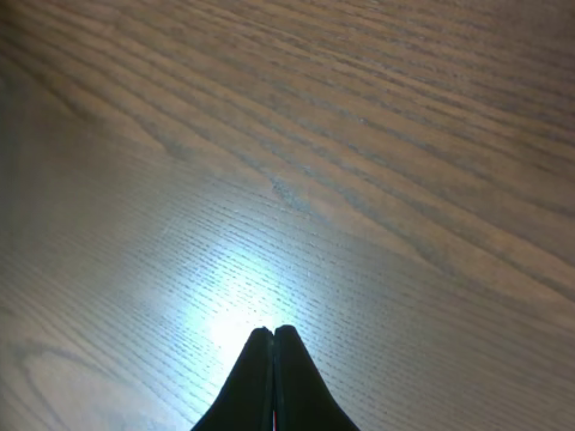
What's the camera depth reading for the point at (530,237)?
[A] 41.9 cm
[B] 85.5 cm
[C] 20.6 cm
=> [C] 20.6 cm
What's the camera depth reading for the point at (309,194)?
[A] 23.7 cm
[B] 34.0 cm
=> [A] 23.7 cm
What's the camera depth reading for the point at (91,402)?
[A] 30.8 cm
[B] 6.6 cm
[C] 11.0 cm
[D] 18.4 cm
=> [A] 30.8 cm
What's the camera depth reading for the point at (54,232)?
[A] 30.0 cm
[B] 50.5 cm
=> [A] 30.0 cm
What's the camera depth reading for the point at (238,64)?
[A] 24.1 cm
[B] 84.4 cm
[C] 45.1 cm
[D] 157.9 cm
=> [A] 24.1 cm
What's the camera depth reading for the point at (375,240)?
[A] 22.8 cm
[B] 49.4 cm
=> [A] 22.8 cm
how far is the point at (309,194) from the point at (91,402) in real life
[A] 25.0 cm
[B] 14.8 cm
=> [A] 25.0 cm
